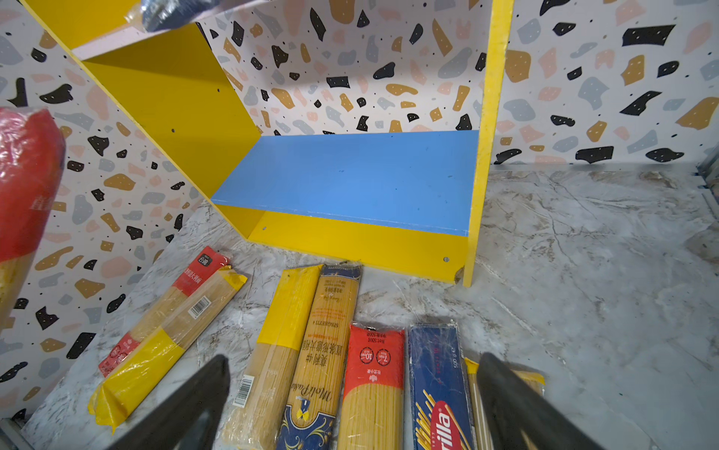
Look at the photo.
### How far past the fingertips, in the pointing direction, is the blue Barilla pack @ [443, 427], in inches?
3.7in

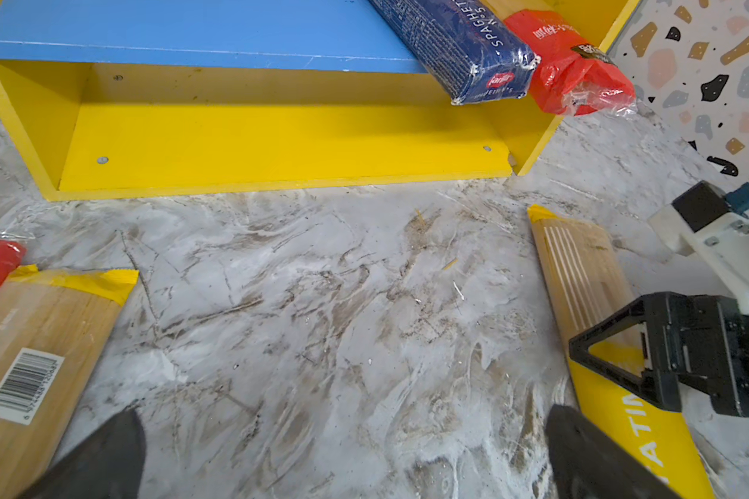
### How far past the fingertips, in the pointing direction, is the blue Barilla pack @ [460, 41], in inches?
10.0in

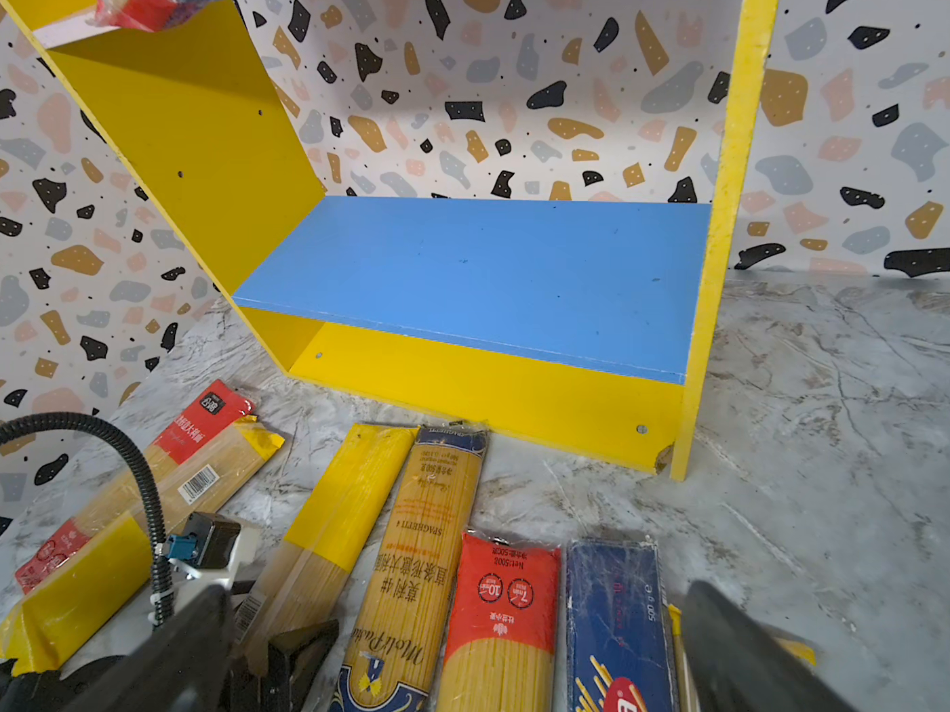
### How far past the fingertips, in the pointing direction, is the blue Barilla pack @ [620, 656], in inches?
4.9in

